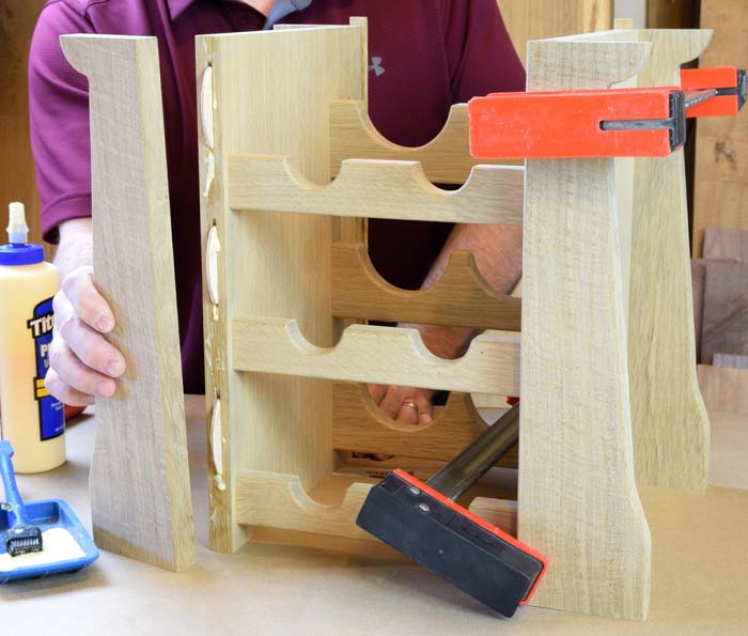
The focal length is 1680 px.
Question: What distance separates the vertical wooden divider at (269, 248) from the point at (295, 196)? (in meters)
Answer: 0.09 m

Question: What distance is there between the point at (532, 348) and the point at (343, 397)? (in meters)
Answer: 0.34 m

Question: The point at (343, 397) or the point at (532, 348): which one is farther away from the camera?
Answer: The point at (343, 397)

